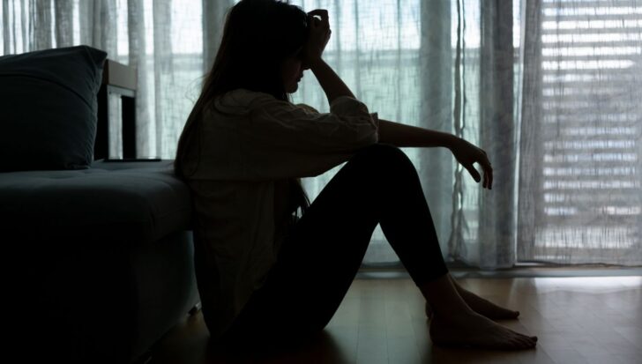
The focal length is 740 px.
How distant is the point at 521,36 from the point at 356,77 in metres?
0.62

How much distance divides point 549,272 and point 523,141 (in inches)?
19.1

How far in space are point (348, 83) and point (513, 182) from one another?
2.32 feet

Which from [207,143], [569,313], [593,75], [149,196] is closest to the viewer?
[149,196]

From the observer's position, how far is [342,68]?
2748 millimetres

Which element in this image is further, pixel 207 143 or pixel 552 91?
pixel 552 91

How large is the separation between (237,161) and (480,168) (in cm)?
144

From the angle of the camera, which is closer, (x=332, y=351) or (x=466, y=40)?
(x=332, y=351)

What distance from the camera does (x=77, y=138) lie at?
1.96 m

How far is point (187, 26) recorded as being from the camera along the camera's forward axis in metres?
2.81

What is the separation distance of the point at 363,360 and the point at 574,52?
1.58 meters

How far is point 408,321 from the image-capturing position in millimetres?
1969

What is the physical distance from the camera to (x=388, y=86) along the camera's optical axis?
2.74m

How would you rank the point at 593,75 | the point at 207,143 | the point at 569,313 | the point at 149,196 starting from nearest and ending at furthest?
1. the point at 149,196
2. the point at 207,143
3. the point at 569,313
4. the point at 593,75

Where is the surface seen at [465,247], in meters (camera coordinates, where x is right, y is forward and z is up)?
(0.54, 2.74, -0.24)

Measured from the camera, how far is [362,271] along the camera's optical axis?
2756 millimetres

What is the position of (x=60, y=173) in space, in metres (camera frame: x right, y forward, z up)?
(-0.61, 1.72, 0.02)

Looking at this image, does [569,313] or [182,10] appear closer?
[569,313]

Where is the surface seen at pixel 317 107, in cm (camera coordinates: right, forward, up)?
(-1, 276, 28)

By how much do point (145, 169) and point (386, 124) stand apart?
60cm

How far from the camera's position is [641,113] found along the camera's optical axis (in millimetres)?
2660

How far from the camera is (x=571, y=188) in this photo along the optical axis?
2691 mm

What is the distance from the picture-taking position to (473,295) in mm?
1863
